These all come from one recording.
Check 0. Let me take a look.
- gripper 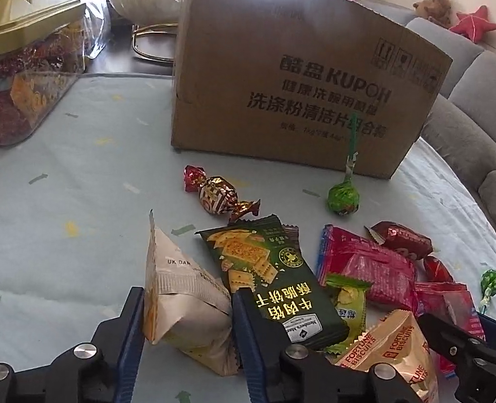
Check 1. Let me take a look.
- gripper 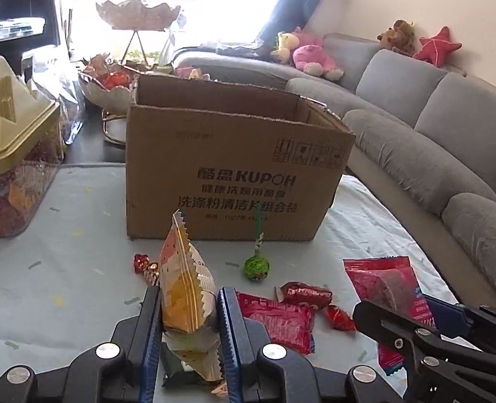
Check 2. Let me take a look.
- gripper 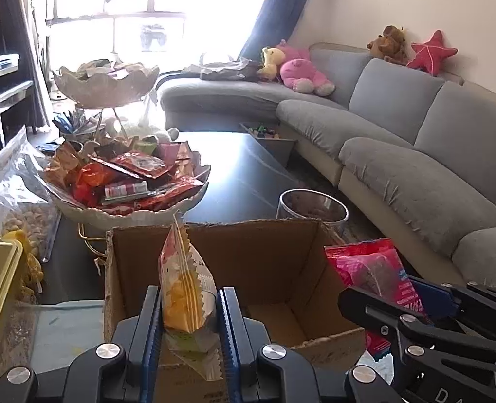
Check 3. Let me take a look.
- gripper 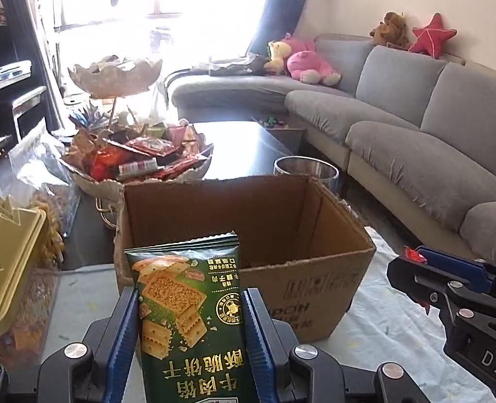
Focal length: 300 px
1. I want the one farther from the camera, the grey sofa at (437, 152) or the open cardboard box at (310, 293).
Seen from the camera, of the grey sofa at (437, 152) and the open cardboard box at (310, 293) the further one is the grey sofa.
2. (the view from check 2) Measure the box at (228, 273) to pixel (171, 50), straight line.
Measured in 3D, the distance from the box at (228, 273) to pixel (171, 50) is 409.0 cm.
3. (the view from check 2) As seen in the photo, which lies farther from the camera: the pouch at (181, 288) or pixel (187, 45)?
Of the pair the pouch at (181, 288) and pixel (187, 45), the one farther out is pixel (187, 45).
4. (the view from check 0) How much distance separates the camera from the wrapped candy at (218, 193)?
Along the camera's viewing axis, the wrapped candy at (218, 193) is 18.3 cm out.
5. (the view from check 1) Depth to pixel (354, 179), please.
Pixel (354, 179) lies at roughly 59.3 cm from the camera.
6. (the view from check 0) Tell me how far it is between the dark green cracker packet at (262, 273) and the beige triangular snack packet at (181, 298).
A string stretched from the dark green cracker packet at (262, 273) to the beige triangular snack packet at (181, 298) would measure 5.7 cm.
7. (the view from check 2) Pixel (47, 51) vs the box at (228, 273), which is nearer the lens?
Comparing pixel (47, 51) with the box at (228, 273), the nearer to the camera is the box at (228, 273).
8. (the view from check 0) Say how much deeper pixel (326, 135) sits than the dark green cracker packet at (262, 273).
Depth-wise, pixel (326, 135) exceeds the dark green cracker packet at (262, 273) by 10.4 cm.
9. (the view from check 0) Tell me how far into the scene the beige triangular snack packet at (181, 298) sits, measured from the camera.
From where the picture was taken, the beige triangular snack packet at (181, 298) is about 9.4 cm away.
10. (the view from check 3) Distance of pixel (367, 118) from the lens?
The range from the camera to pixel (367, 118) is 138.7 cm.
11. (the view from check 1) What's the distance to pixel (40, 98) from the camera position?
The picture puts pixel (40, 98) at a depth of 31.9 cm.
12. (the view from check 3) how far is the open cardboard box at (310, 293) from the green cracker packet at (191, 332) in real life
The estimated distance from the open cardboard box at (310, 293) to the green cracker packet at (191, 332) is 18.1 cm.
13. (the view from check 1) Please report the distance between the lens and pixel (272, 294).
The range from the camera to pixel (272, 294) is 29.1 cm.
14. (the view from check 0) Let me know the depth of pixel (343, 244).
Pixel (343, 244) is at a depth of 19.0 cm.
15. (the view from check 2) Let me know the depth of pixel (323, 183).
The camera sees pixel (323, 183) at a depth of 170.4 cm.
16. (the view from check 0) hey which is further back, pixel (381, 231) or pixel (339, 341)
Comparing pixel (381, 231) with pixel (339, 341), the object at greater depth is pixel (381, 231).
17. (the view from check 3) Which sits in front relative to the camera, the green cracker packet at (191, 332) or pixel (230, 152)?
Between the green cracker packet at (191, 332) and pixel (230, 152), the one closer to the camera is the green cracker packet at (191, 332).
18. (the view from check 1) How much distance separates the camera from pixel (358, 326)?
Seen from the camera, pixel (358, 326) lies at a depth of 15.1 cm.
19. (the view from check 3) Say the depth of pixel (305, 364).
Pixel (305, 364) appears at a camera distance of 7.2 cm.
